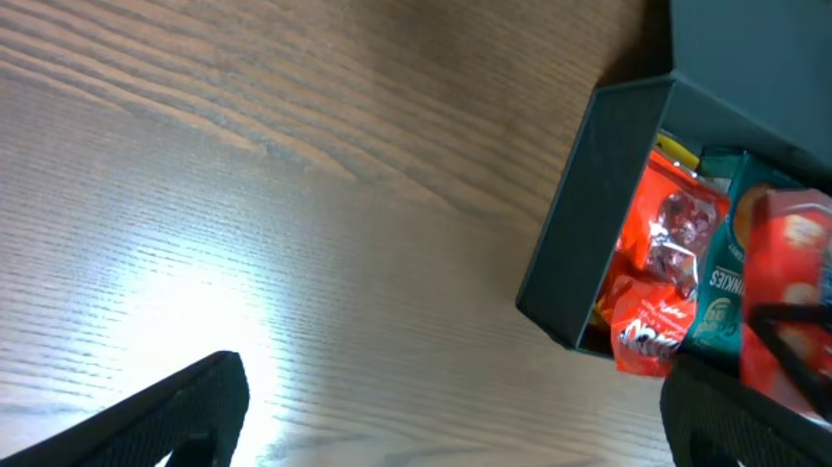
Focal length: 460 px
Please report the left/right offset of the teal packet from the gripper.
right: 0.208m
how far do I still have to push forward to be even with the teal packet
about 0.207m
